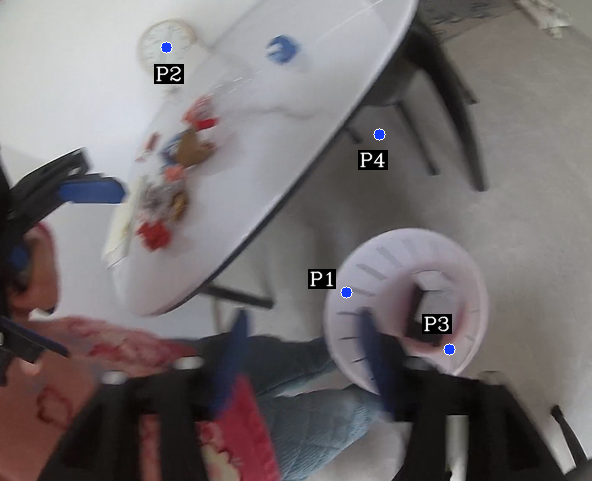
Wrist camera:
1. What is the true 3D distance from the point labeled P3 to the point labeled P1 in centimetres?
about 23.9 cm
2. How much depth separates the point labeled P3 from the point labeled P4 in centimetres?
about 68.9 cm
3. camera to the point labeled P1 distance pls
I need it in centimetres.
about 44.2 cm
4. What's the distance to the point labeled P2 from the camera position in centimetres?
about 72.7 cm
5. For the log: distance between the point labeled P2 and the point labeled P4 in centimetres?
about 101.3 cm
